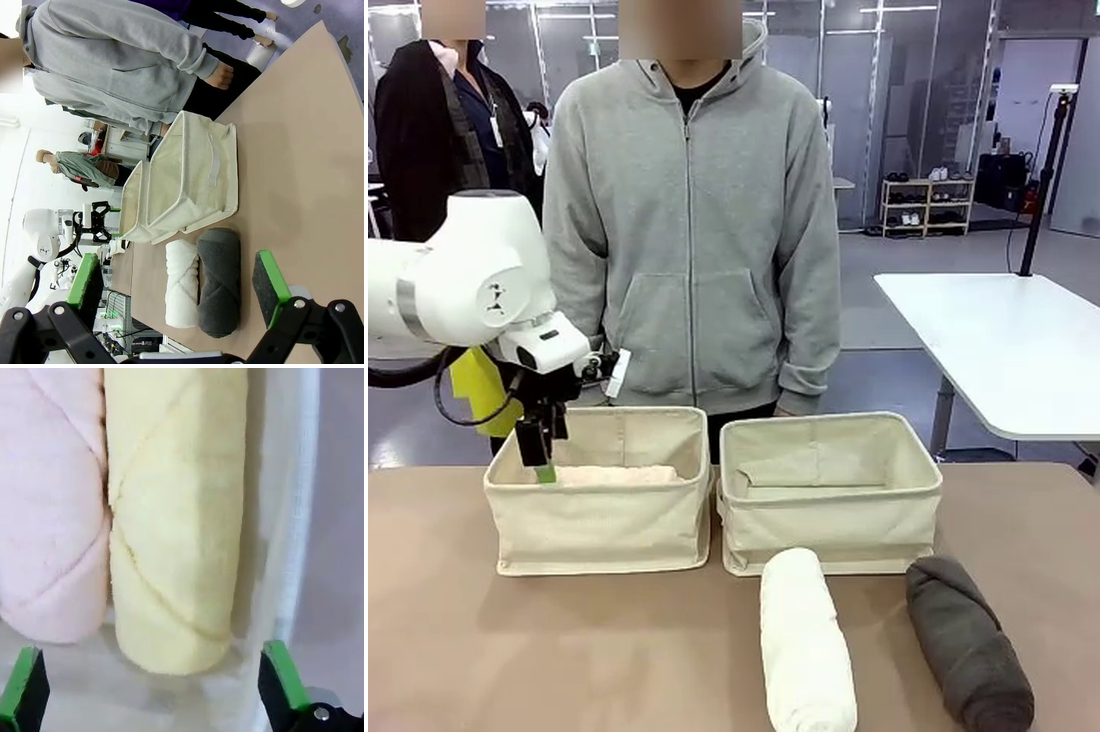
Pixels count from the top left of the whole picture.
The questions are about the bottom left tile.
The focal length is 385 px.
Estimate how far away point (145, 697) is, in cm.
23.6
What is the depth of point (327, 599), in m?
0.279
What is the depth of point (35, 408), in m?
0.195
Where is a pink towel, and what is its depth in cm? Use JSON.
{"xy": [47, 478], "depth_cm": 20.9}
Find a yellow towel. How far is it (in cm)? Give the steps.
Location: (174, 488)
Edge pixels: (110, 486), (244, 481)
Span in the image = sqrt((244 - 110)**2 + (486 - 481)**2) = 134 px
True span ~ 7.4 cm
Depth = focal length * true span / span in the image = 385 * 7.4 / 134 = 21.3 cm
